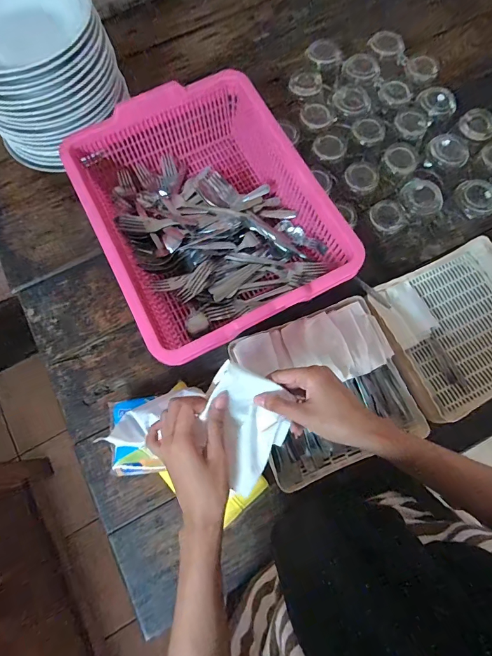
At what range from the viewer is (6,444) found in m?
1.246

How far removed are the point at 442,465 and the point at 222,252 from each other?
408 mm

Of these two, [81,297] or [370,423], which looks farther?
[81,297]

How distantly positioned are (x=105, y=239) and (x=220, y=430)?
0.315 meters

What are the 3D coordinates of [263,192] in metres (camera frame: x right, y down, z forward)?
(0.028, -0.214, 0.591)

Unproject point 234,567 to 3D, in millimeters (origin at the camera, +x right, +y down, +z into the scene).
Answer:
(-16, 323, 505)

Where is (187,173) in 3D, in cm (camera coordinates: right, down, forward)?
(-10.1, -27.0, 65.2)

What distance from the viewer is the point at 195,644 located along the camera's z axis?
0.313m

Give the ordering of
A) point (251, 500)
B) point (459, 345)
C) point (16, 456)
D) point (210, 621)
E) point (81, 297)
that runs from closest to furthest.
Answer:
1. point (210, 621)
2. point (251, 500)
3. point (459, 345)
4. point (81, 297)
5. point (16, 456)

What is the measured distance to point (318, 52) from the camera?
0.645 m

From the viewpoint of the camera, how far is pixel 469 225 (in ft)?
2.043

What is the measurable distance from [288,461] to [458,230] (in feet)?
1.553

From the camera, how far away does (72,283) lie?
2.069ft

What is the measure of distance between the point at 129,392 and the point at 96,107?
0.471 m

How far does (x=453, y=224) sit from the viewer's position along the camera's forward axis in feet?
2.068

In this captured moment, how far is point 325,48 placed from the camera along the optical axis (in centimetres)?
64.0

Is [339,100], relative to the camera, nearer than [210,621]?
No

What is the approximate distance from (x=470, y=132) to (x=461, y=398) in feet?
1.336

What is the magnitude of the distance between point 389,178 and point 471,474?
1.490 ft

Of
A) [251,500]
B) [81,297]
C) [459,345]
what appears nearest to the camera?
[251,500]

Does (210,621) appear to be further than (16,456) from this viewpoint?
No

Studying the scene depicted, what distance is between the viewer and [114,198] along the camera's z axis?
24.49 inches

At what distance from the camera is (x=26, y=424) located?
128.8cm
